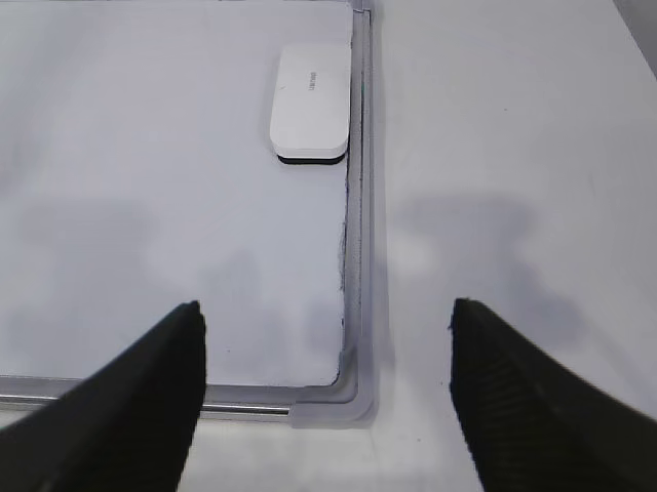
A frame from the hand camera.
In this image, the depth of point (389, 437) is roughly 28.7 cm.
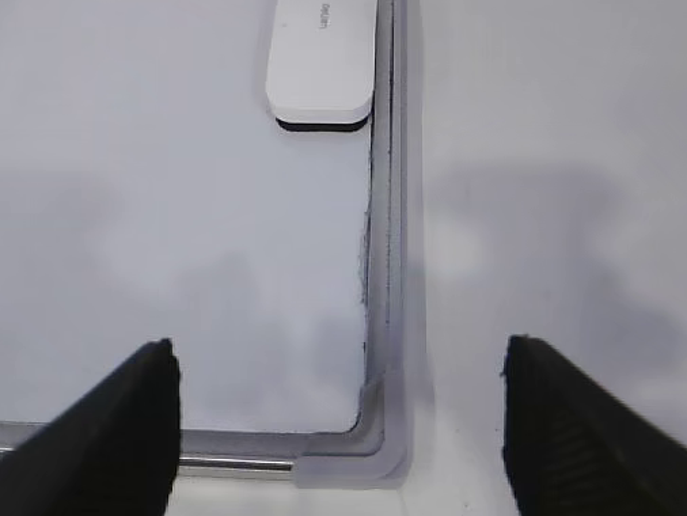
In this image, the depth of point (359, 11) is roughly 43.0 cm.
